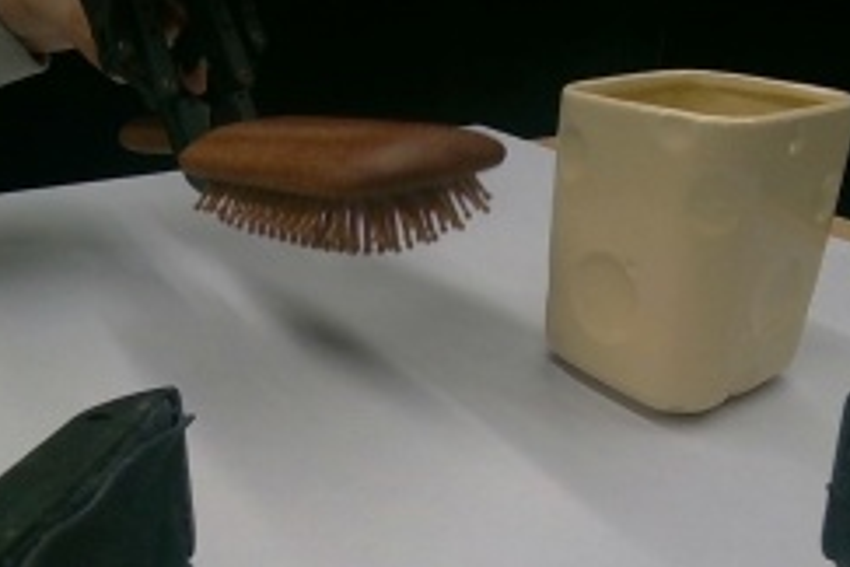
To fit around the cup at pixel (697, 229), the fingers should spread 9.7 cm.
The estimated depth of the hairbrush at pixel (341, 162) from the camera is 25.6 cm.
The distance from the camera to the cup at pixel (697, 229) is 23.7 cm.
